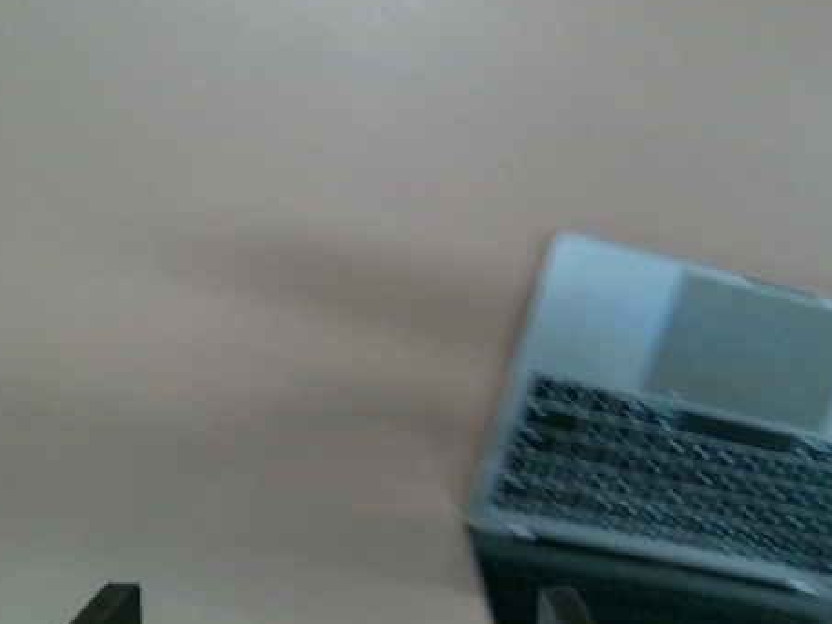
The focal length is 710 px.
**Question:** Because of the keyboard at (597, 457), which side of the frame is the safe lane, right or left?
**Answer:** left

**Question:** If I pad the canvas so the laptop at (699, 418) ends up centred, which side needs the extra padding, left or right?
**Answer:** right

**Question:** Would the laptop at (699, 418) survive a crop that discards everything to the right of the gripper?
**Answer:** no

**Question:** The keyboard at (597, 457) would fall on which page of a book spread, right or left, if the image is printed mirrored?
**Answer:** left

